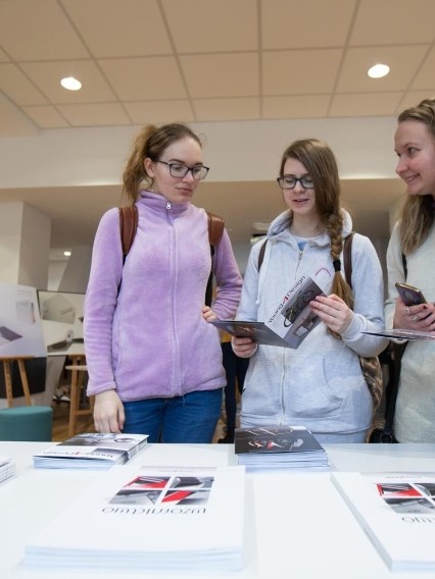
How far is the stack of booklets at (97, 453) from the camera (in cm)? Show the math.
Edge pixels: (37, 453), (137, 452)
Physical size ≈ 20.6 cm
Size in pixels = sqrt((137 - 37)^2 + (453 - 452)^2) = 100 px
Focal length ≈ 420 px
Distance = focal length * physical size / size in pixels = 420 * 20.6 / 100 = 86.5 cm
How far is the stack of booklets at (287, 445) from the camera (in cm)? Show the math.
Edge pixels: (234, 448), (323, 448)
Physical size ≈ 17.8 cm
Size in pixels = 323 - 234 = 89 px
Distance = focal length * physical size / size in pixels = 420 * 17.8 / 89 = 84.0 cm
